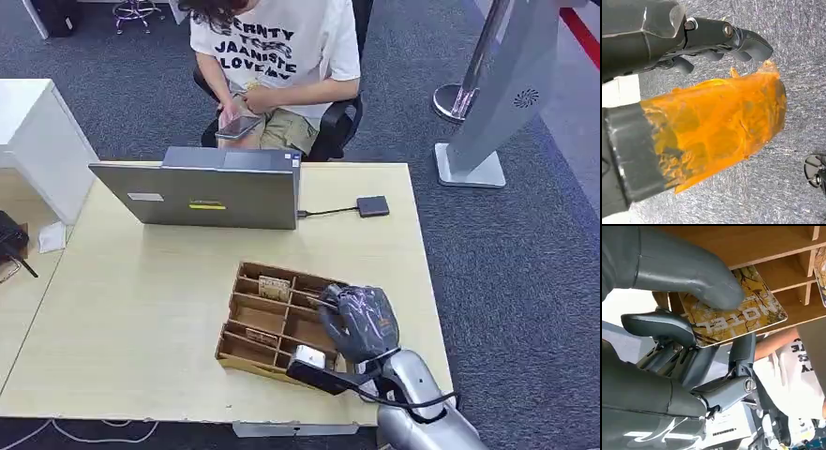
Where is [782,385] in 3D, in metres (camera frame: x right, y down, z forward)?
(0.303, 0.209, 0.859)

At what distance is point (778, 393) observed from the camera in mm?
861

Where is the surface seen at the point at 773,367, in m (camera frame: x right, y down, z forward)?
(0.269, 0.134, 0.886)

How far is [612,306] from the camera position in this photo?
32.7 cm

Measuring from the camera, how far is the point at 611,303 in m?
0.32

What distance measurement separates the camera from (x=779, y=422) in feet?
6.39

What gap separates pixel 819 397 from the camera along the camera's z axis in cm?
83.0

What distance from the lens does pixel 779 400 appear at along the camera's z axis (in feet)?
2.83

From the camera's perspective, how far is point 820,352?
11.16 inches

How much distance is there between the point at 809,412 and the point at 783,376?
0.644 feet

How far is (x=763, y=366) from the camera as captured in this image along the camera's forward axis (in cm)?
89.1

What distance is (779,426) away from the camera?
1.94 m

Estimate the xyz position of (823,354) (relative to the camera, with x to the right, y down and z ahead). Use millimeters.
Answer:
(160, 24, 281)

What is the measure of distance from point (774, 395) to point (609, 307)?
751 mm
